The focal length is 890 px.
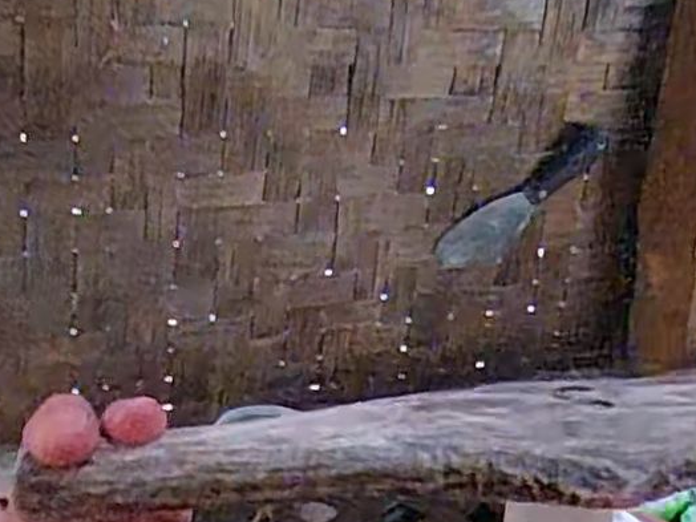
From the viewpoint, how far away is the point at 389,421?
9.85 inches

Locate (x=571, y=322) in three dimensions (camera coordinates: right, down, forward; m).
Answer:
(0.236, 0.064, 0.945)

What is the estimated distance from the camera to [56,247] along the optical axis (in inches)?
27.85

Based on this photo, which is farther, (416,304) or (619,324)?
(619,324)

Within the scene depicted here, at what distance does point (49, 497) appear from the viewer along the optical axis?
231 mm

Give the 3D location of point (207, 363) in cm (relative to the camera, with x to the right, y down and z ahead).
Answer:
(-12.8, 9.3, 81.2)

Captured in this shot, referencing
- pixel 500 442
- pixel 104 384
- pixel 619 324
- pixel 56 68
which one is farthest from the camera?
pixel 619 324

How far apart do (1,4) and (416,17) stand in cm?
32.0

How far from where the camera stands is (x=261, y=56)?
2.275 ft

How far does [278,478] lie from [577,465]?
0.079 metres

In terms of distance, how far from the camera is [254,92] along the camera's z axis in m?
0.710

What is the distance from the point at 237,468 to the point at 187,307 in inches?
21.60

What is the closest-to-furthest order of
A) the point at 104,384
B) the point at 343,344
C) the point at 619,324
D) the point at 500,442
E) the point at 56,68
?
1. the point at 500,442
2. the point at 56,68
3. the point at 104,384
4. the point at 343,344
5. the point at 619,324

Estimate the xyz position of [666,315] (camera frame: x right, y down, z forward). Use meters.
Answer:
(0.345, 0.059, 0.974)

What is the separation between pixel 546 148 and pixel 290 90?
0.261 metres

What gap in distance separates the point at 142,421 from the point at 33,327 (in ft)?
1.730

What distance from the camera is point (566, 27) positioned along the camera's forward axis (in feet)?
2.586

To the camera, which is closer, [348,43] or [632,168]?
[348,43]

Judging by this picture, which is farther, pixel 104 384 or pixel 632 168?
pixel 632 168

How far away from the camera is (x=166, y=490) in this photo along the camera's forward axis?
23.3 centimetres

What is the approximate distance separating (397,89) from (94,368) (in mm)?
354

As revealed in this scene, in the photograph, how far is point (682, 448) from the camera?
0.808 ft

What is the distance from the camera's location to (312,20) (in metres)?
0.699
